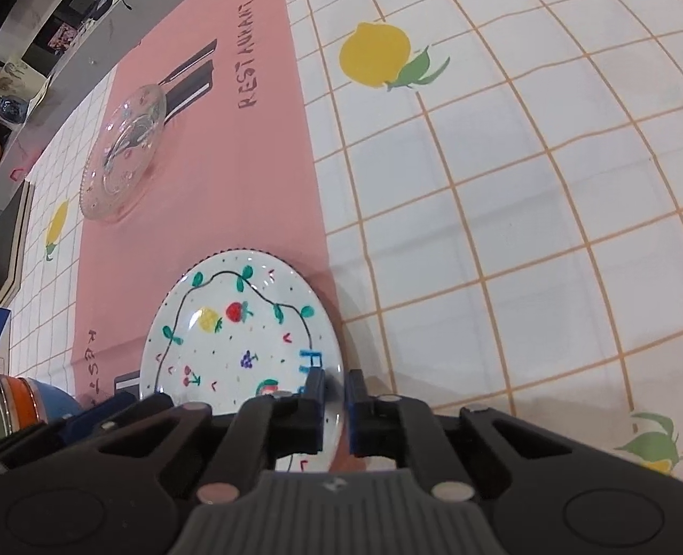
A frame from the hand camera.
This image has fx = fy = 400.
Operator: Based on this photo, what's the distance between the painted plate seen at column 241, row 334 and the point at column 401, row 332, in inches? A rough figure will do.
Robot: approximately 3 inches
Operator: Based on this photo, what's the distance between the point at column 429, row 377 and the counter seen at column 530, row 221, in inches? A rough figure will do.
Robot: approximately 3 inches
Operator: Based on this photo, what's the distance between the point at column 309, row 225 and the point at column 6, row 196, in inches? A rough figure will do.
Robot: approximately 98 inches
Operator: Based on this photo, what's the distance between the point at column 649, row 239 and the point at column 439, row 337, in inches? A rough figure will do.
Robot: approximately 4 inches
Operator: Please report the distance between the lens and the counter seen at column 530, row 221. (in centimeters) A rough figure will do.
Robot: approximately 16 centimeters
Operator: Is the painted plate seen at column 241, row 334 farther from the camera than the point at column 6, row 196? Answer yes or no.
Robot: no
